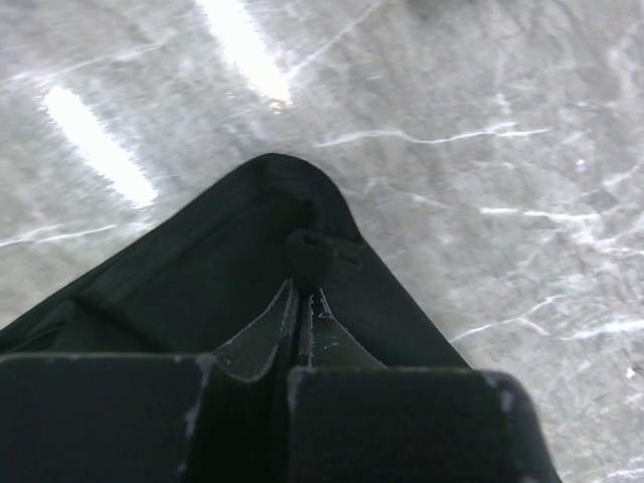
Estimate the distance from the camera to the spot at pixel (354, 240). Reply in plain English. Approximately 20.8 cm.
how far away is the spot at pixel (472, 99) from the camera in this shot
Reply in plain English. It's about 20.4 cm away.
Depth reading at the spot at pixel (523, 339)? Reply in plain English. Its depth is about 26.2 cm.
